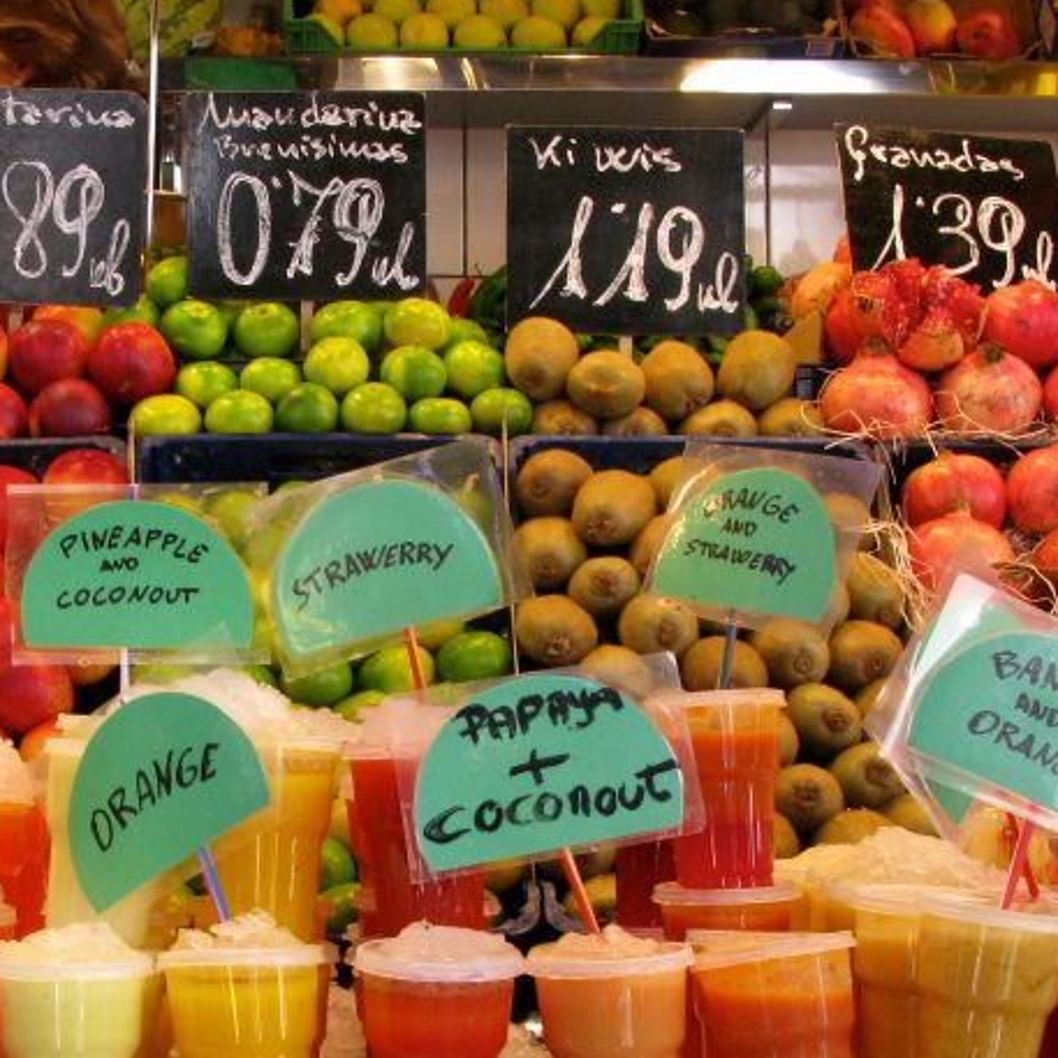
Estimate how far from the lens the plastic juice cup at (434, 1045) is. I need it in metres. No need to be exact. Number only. 1.2
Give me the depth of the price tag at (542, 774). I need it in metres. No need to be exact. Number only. 1.3
